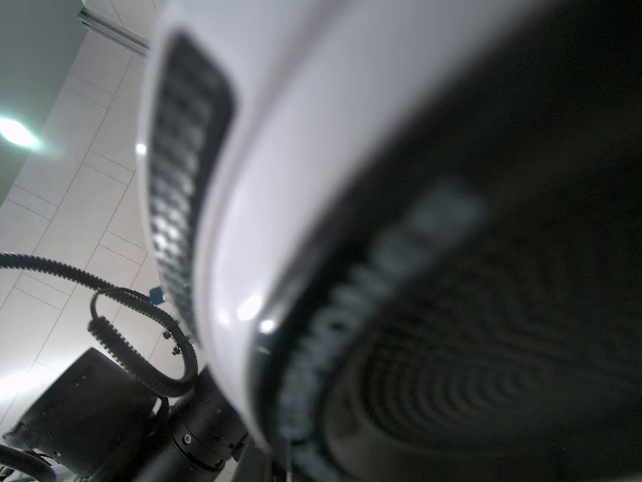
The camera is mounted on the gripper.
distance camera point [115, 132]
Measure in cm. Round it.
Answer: 66 centimeters
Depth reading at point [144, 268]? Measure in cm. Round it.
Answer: 64 centimeters
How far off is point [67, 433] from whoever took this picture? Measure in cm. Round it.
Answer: 13 centimeters
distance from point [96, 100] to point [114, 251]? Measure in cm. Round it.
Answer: 37 centimeters
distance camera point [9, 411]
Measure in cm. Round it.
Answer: 51 centimeters
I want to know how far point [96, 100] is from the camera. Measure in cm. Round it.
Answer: 65 centimeters
